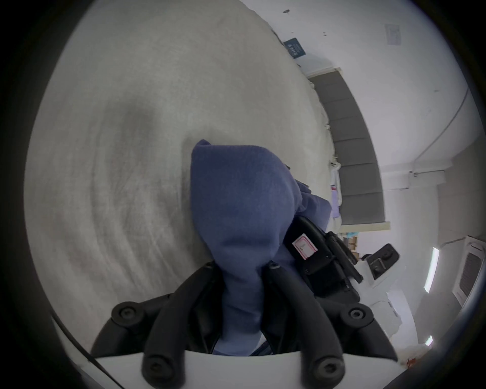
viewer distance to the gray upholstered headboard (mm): 597
